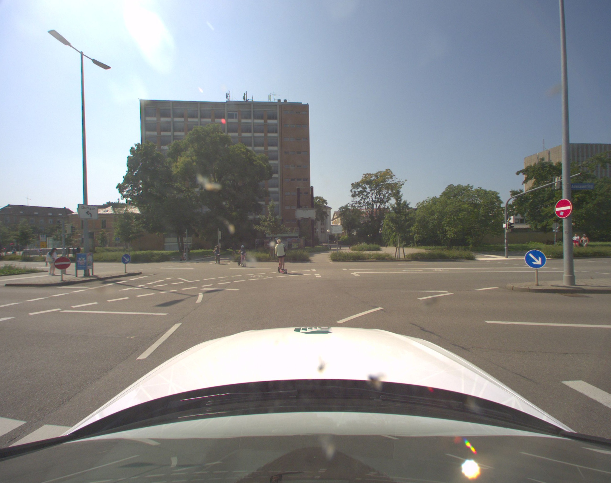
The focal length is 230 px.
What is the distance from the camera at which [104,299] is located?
7.08 m

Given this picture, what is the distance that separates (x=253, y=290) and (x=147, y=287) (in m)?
4.59

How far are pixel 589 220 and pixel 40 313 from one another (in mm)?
42719

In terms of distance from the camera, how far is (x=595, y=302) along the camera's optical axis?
5465 millimetres

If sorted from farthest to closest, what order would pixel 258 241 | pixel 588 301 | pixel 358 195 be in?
pixel 358 195
pixel 258 241
pixel 588 301

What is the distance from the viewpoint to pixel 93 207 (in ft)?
41.9

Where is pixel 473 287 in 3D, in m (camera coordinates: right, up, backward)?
(5.43, -1.56, -7.60)

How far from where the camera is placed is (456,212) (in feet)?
79.5

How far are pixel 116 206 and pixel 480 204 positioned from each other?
41.2 meters

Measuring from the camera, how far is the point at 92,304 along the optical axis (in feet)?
21.1

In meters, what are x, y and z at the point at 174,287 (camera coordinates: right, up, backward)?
(-5.35, -1.83, -9.02)

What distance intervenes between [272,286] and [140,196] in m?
31.4

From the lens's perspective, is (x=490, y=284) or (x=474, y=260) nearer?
(x=490, y=284)

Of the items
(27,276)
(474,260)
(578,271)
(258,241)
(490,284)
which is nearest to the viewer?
(490,284)

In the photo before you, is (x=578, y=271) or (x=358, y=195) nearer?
(x=578, y=271)

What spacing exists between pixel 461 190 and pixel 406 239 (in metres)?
12.5

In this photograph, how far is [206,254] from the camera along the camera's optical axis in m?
31.6

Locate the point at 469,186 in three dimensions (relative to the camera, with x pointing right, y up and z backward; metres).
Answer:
(18.52, 6.19, -26.57)

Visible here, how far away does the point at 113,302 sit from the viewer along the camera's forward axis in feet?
21.3

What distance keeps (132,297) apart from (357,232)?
49.3m

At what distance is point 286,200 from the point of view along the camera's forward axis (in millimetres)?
60703

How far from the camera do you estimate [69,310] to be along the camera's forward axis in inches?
228

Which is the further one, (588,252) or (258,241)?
(258,241)
